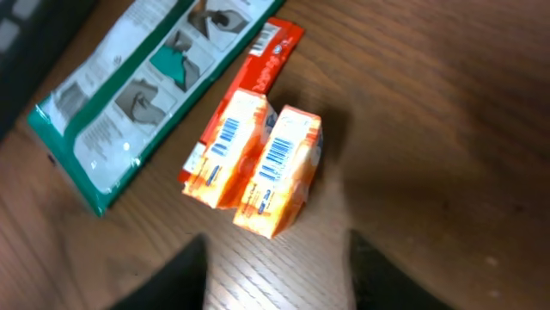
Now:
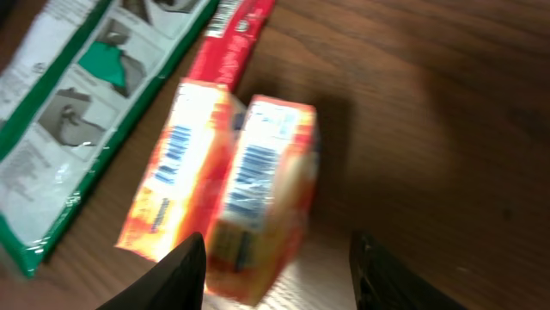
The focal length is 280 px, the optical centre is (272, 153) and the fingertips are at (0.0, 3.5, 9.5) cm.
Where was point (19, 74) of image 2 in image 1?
[101, 63]
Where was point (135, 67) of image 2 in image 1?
[193, 70]
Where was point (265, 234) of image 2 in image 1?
[280, 193]
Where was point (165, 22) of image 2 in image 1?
[219, 38]
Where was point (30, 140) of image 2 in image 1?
[108, 115]
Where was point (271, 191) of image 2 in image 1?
[288, 167]
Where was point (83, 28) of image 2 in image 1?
[155, 34]
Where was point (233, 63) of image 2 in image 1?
[267, 76]
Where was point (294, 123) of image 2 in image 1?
[307, 126]
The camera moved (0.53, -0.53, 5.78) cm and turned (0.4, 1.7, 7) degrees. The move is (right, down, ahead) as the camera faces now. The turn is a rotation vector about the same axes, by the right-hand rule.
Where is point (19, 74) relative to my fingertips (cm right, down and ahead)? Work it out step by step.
Same point in image 1: (101, 63)
Lens distortion: small
Without the rotation = (101, 63) rotated by (-0.4, -1.7, -7) degrees = (80, 86)
Shift in x = 80 - 19 = 61 px
Pixels from centre = 80 - 272 = -192 px
Depth = (focal length * move right - pixels from centre * move ahead) / shift = (280 * 0.53 - (-192) * 5.78) / 61 = (148.4 - (-1109.76)) / 61 = 1258.16 / 61 = 20.6 cm
Right of the camera: about -18.9 cm
Down from the camera: about -5.9 cm
From the fingertips = (right, down, depth) - fingertips = (-18.9, -5.9, 20.6) - (0.0, 3.5, 9.5) = (-18.9, -9.4, 11.1) cm
Would closing now pinch that exact spot? no
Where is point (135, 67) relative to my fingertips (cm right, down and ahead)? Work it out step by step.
Same point in image 1: (193, 70)
Lens distortion: small
Without the rotation = (193, 70) rotated by (-0.4, -1.7, -7) degrees = (175, 82)
Shift in x = 175 - 135 = 40 px
Pixels from centre = 175 - 272 = -97 px
Depth = (focal length * move right - pixels from centre * move ahead) / shift = (280 * 0.53 - (-97) * 5.78) / 40 = (148.4 - (-560.66)) / 40 = 709.06 / 40 = 17.7 cm
Right of the camera = (x - centre x) * depth / focal length = (135 - 272) * 17.7 / 280 = -8.7 cm
Down from the camera = (y - centre y) * depth / focal length = (67 - 153) * 17.7 / 280 = -5.4 cm
From the fingertips = (right, down, depth) - fingertips = (-8.7, -5.4, 17.7) - (0.0, 3.5, 9.5) = (-8.7, -8.9, 8.2) cm
Would closing now pinch that exact spot? no
